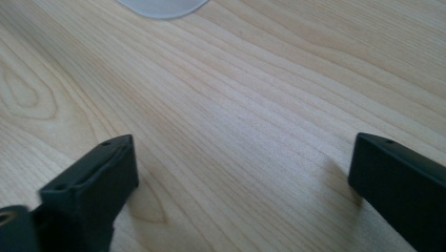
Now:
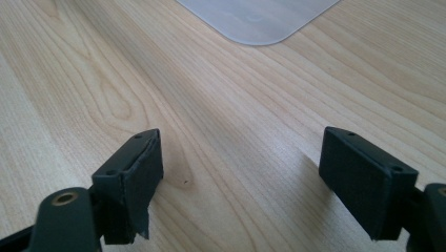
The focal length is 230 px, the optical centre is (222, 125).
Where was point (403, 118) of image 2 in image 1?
[308, 69]
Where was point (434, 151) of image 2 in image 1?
[334, 96]
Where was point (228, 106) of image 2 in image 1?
[139, 80]
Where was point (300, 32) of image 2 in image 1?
[213, 0]
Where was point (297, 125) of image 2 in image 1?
[206, 89]
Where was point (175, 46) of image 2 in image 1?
[85, 29]
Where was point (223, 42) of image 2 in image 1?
[135, 19]
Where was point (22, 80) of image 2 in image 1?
out of view
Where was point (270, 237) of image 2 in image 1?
[178, 196]
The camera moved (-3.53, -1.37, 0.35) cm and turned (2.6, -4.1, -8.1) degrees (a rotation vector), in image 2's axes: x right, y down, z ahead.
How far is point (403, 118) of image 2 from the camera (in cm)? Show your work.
Same point in image 1: (308, 69)
Lens distortion: small
Without the rotation = (308, 69) rotated by (-2.6, 4.1, 8.1) degrees = (333, 92)
Shift in x = 333 − 403 = -70 px
Pixels from centre = 333 − 222 = 111 px
Depth = (focal length × move right − pixels from centre × move ahead) ÷ shift = (230 × (-3.53) − 111 × 0.35) ÷ (-70) = (-811.9 − 38.85) ÷ (-70) = -850.75 ÷ (-70) = 12.2 cm
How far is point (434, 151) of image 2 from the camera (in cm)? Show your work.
Same point in image 1: (334, 96)
Lens distortion: small
Without the rotation = (334, 96) rotated by (-2.6, 4.1, 8.1) degrees = (357, 123)
Shift in x = 357 − 434 = -77 px
Pixels from centre = 357 − 222 = 135 px
Depth = (focal length × move right − pixels from centre × move ahead) ÷ shift = (230 × (-3.53) − 135 × 0.35) ÷ (-77) = (-811.9 − 47.25) ÷ (-77) = -859.15 ÷ (-77) = 11.2 cm
